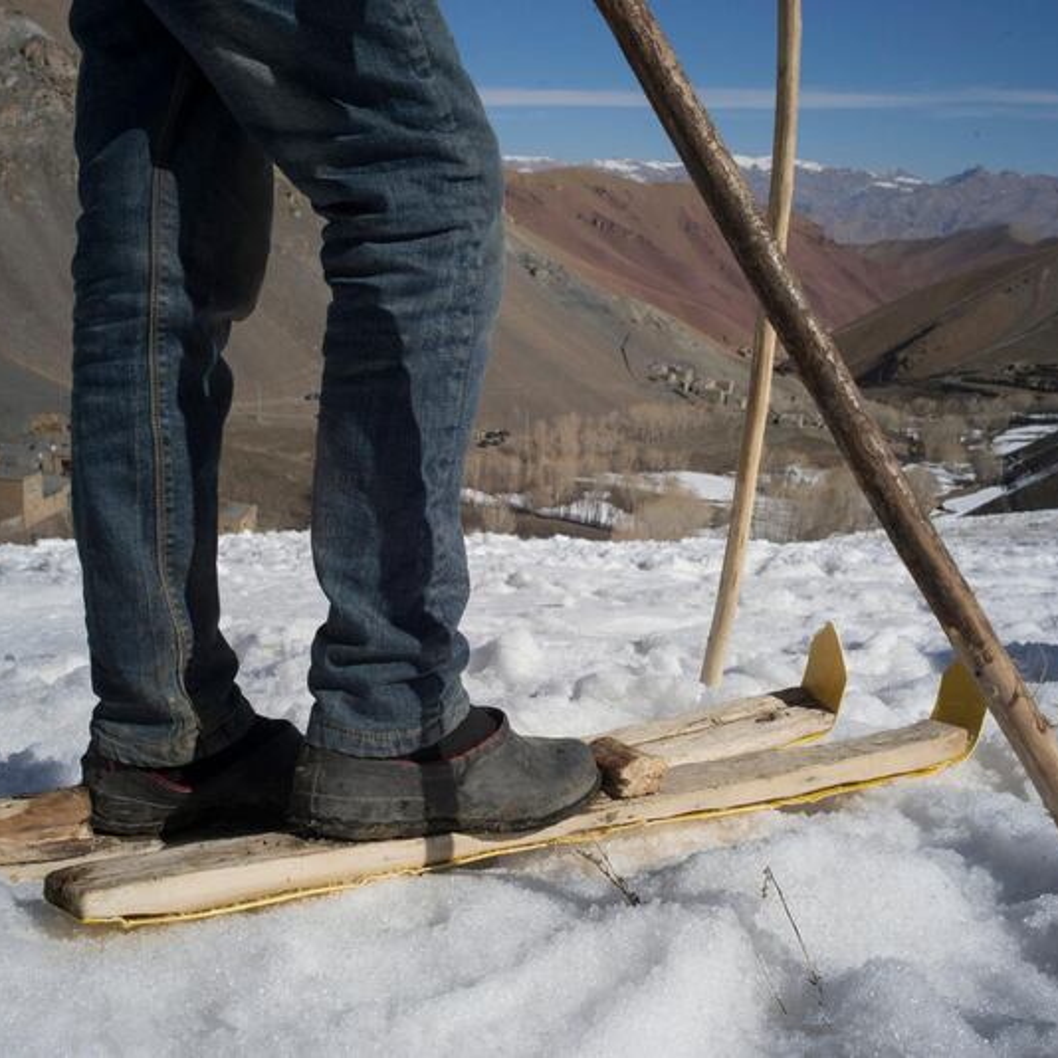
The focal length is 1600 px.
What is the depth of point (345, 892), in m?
1.383
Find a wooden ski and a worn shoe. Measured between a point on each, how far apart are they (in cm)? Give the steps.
Wooden ski: at (74, 839), depth ≈ 143.4 cm
Worn shoe: at (444, 789), depth ≈ 139.2 cm
Gap across the image ≈ 33.7 cm
Depth gap = 143.4 − 139.2 = 4.2 cm
Distance = √(gap across the image² + depth gap²) = √(33.7² + 4.2²) = 34.0 cm
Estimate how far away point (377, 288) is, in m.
1.306
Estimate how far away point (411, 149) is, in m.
1.282
